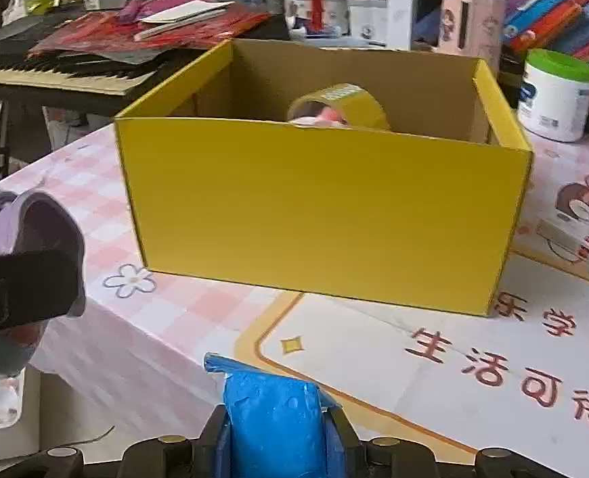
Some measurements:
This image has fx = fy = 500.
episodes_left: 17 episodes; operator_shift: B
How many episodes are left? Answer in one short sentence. There are 17 episodes left.
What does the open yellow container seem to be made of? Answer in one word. Cardboard
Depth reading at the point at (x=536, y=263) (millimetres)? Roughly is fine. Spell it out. three hundred sixty-six millimetres
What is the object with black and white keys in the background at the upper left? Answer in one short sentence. It is a piano-style keyboard.
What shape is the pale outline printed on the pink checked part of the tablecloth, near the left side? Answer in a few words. A simple flower
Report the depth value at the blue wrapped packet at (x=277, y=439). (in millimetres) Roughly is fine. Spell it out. one hundred twenty-one millimetres
